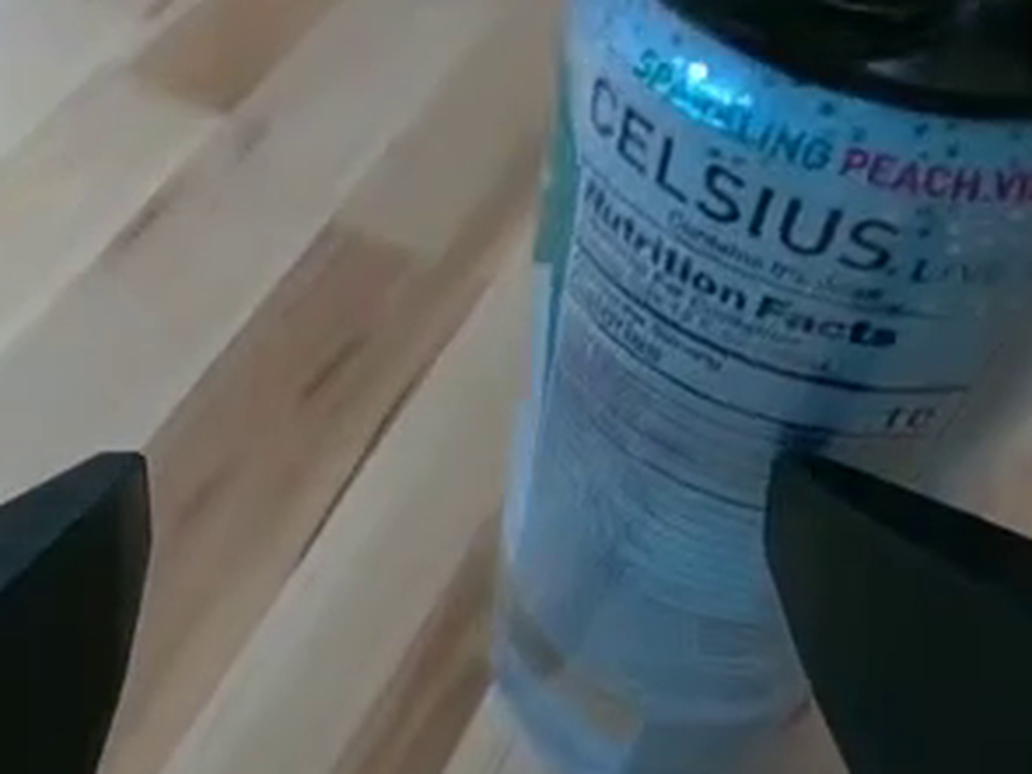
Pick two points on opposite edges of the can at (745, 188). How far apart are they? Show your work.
Physical size ≈ 4.9 cm
Opposite edges: (561, 50), (992, 374)
Size in pixels = √((992 - 561)² + (374 - 50)²) = 539 px
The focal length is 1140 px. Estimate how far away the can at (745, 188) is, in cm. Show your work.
Distance from the camera = focal length · physical size / size in pixels = 1140 · 4.9 / 539 = 10.4 cm
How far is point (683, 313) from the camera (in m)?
0.106
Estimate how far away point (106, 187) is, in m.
0.296
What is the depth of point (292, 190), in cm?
29.2
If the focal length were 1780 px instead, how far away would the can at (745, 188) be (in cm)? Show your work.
Distance from the camera = focal length · physical size / size in pixels = 1780 · 4.9 / 539 = 16.2 cm
